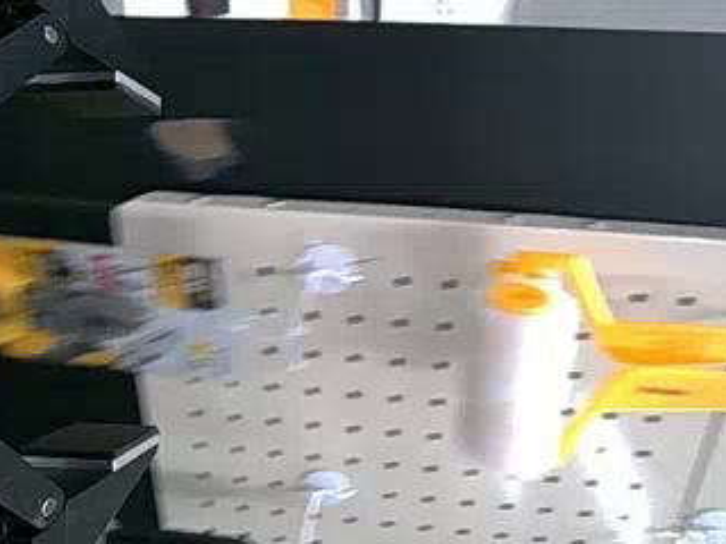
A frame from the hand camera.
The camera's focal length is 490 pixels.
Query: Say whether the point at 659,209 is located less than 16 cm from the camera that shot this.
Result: no
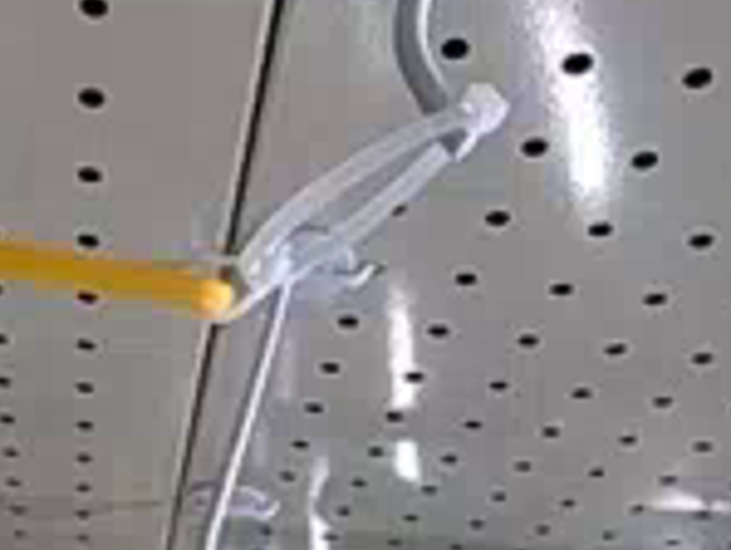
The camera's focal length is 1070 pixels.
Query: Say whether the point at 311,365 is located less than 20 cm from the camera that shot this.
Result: no
